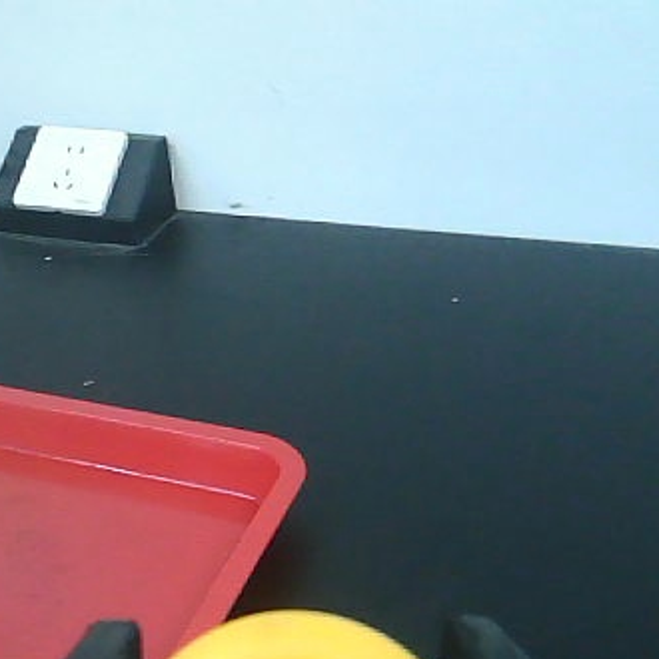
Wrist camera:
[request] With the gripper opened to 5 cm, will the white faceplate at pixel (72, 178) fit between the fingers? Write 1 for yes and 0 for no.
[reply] 0
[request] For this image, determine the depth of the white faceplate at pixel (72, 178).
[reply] 34.3 in
